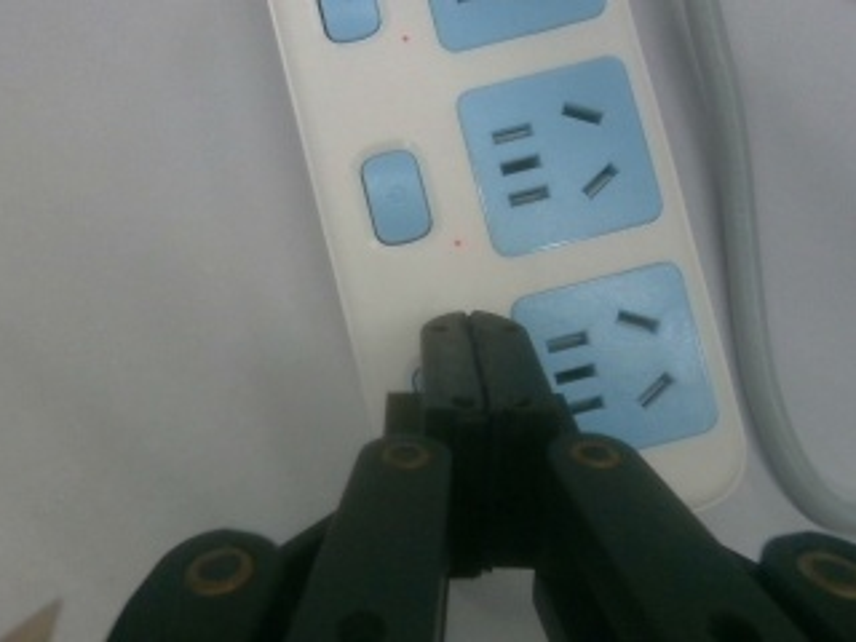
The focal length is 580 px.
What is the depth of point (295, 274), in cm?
14.2
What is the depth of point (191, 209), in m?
0.143
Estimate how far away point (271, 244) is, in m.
0.142
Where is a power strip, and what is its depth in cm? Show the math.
Pixel: (493, 177)
Endpoints: (341, 290), (683, 204)
Size in the image = sqrt((683 - 341)^2 + (290 - 204)^2) = 353 px
Actual size ≈ 6.8 cm
Depth = focal length * actual size / size in the image = 580 * 6.8 / 353 = 11.2 cm
